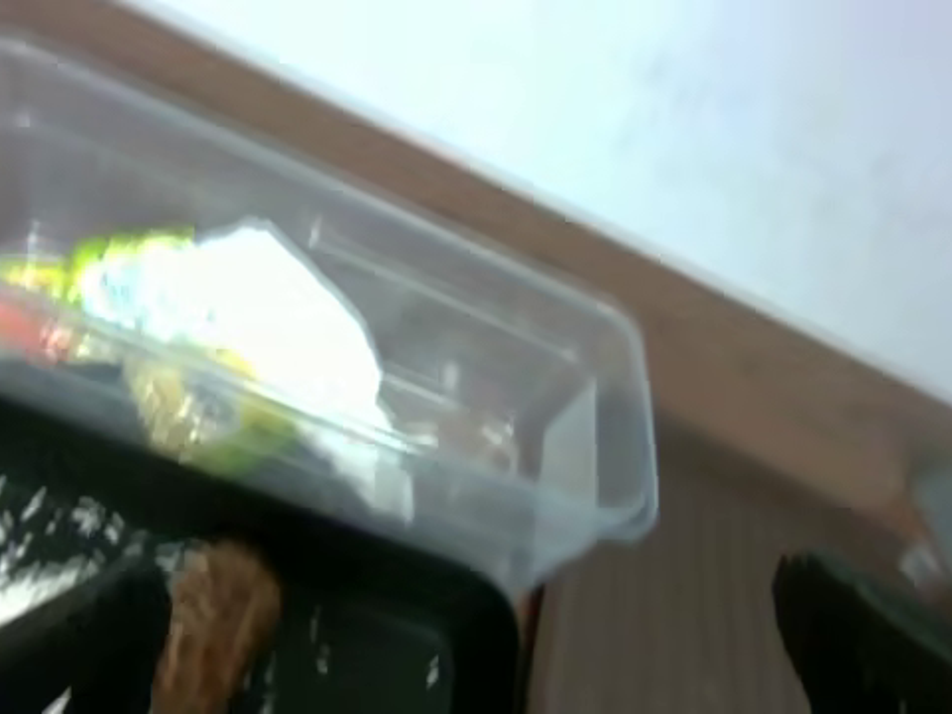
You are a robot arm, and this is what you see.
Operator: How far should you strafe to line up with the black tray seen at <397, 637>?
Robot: Left 32 mm
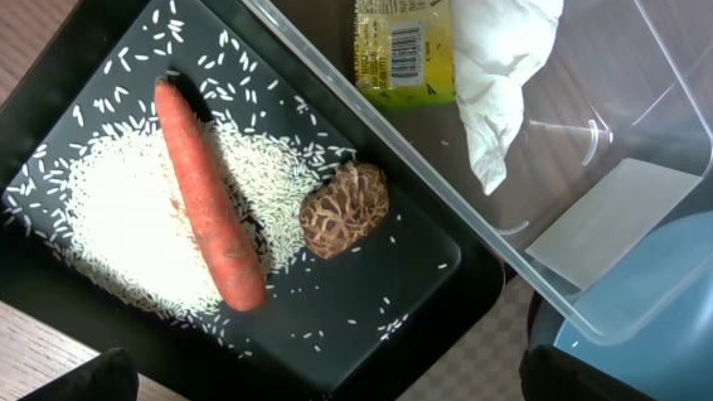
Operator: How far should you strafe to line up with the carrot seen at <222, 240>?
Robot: Left 59 mm
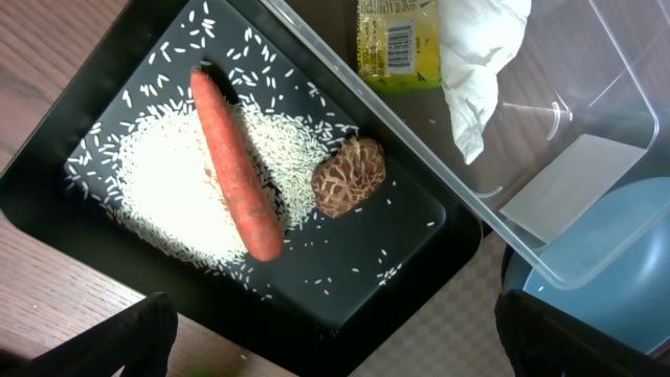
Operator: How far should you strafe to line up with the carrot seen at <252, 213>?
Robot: Left 56 mm
